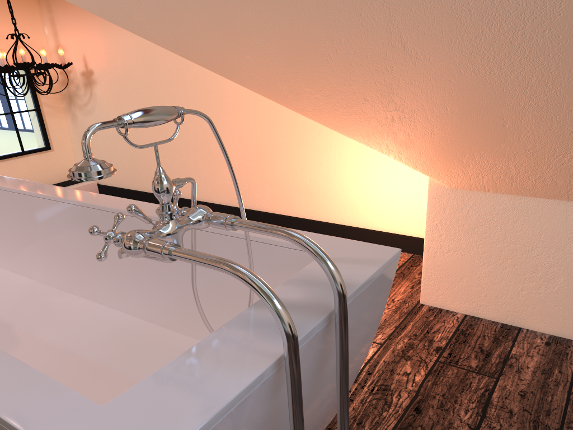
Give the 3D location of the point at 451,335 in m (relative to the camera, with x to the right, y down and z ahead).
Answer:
(0.66, 0.40, 1.98)

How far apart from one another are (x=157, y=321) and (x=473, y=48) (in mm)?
1232

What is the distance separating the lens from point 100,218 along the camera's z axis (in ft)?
5.27

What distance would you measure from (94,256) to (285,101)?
894 millimetres

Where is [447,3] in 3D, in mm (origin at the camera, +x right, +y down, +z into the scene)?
(411, -590, 1263)

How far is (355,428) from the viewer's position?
1545mm

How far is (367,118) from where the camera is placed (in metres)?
1.77

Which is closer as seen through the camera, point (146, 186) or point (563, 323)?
point (563, 323)

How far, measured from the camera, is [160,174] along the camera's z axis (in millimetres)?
861

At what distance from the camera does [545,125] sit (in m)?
1.47

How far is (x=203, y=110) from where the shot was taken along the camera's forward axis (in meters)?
3.22

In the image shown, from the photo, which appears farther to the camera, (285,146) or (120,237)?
(285,146)

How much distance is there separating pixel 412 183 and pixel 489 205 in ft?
2.47

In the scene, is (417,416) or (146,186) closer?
(417,416)

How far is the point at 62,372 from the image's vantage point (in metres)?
1.38

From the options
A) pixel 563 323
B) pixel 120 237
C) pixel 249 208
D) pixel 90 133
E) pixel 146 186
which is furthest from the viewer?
pixel 146 186

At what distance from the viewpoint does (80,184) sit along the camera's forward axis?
13.3 feet

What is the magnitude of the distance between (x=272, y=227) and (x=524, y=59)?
904mm

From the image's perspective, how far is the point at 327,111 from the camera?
1.83m

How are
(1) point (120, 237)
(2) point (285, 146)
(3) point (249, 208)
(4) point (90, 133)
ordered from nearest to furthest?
(4) point (90, 133), (1) point (120, 237), (2) point (285, 146), (3) point (249, 208)

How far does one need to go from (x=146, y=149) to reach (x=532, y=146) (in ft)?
9.19

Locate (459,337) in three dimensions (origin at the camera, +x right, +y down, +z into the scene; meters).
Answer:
(0.69, 0.41, 1.96)

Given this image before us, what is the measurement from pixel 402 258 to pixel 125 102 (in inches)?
90.9
